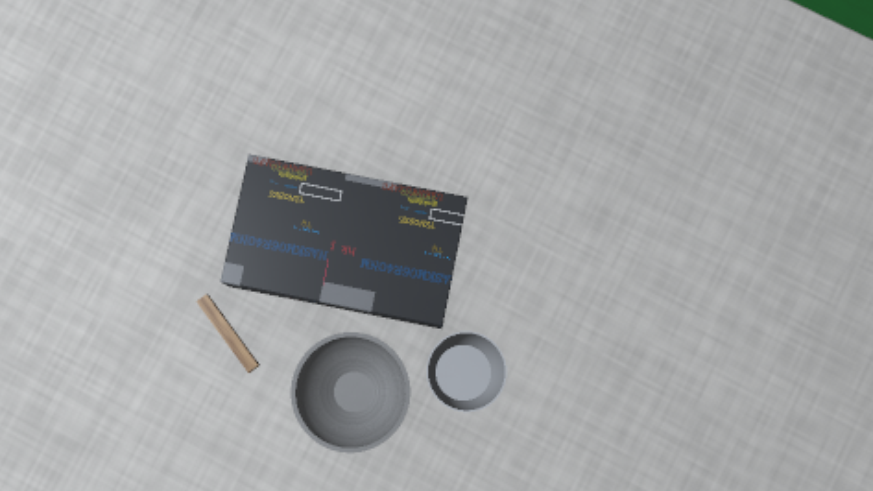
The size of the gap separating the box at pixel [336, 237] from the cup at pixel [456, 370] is 0.9 centimeters.
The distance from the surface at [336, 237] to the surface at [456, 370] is 13.2 centimeters.
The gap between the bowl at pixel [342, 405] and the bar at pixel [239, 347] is 3.7 centimeters.
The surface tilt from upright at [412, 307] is 89 degrees.
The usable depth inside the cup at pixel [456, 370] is 6.0 centimeters.
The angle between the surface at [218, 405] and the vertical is 90 degrees.
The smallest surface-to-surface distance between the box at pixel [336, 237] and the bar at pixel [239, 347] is 1.6 centimeters.
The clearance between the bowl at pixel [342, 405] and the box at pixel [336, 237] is 1.6 centimeters.
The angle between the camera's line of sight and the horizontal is 83 degrees.
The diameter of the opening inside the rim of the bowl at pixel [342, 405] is 7.8 centimeters.
